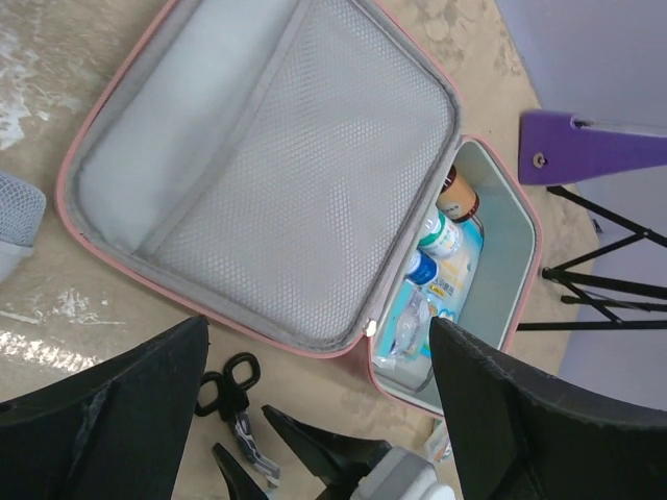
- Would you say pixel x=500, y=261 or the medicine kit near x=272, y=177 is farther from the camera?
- Pixel x=500, y=261.
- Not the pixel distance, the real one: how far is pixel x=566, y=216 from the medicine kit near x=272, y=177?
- 682 mm.
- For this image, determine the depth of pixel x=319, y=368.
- 398 mm.
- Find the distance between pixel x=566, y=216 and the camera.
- 764 mm.
